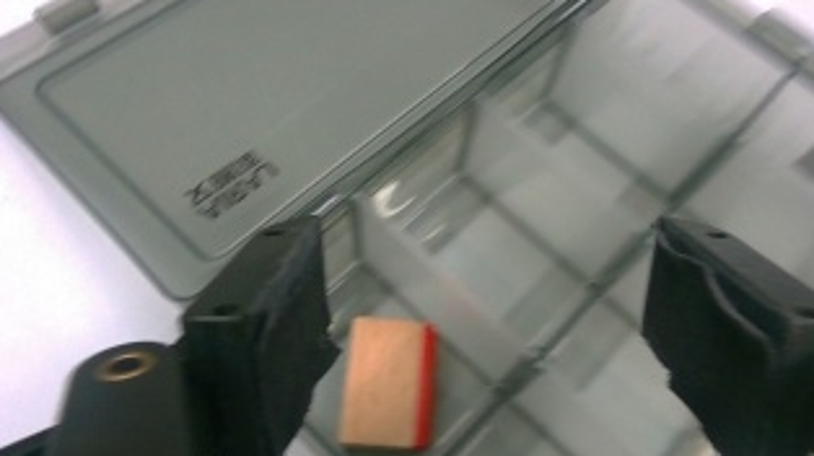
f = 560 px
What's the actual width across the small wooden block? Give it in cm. Roughly 2.3 cm.
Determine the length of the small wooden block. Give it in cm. Approximately 3.5 cm.
